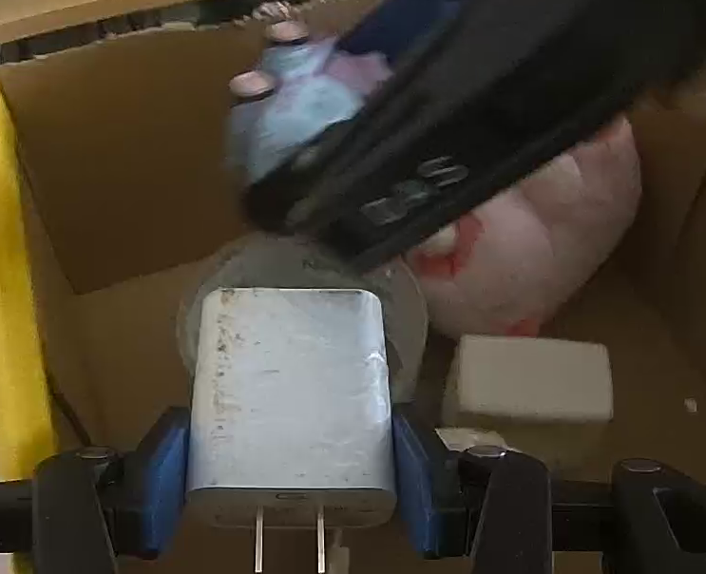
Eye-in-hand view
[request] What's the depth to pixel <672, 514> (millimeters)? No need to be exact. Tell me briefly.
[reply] 86 mm, roughly.
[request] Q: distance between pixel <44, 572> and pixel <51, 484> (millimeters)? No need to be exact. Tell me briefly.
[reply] roughly 21 mm
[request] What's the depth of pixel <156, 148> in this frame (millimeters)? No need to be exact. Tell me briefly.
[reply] About 248 mm from the camera.
